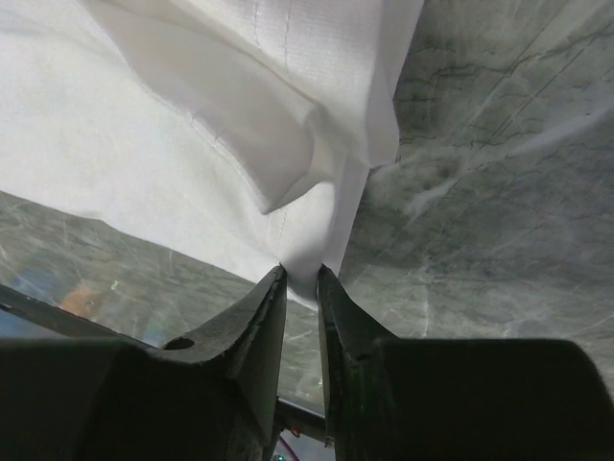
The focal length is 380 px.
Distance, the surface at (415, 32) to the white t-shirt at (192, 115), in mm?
51 millimetres
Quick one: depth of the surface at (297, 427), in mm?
435 millimetres
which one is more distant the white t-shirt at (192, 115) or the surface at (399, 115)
The surface at (399, 115)
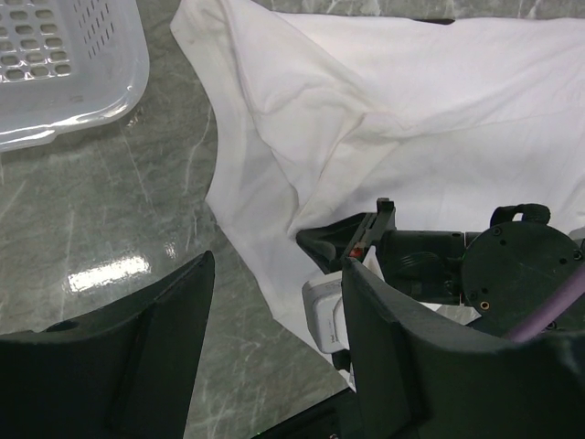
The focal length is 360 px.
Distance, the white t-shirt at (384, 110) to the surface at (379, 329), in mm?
371 millimetres
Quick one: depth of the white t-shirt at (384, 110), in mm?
414 millimetres
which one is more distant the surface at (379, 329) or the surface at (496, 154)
The surface at (496, 154)
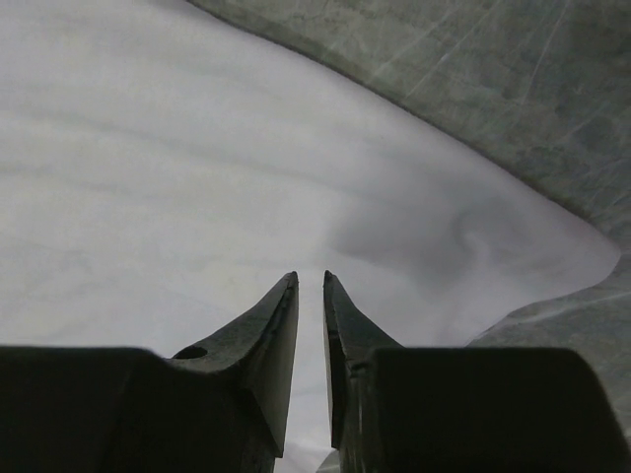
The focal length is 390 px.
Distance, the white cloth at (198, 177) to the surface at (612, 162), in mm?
163 millimetres
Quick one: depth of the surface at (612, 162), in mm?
145 millimetres
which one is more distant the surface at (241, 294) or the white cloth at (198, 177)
The surface at (241, 294)
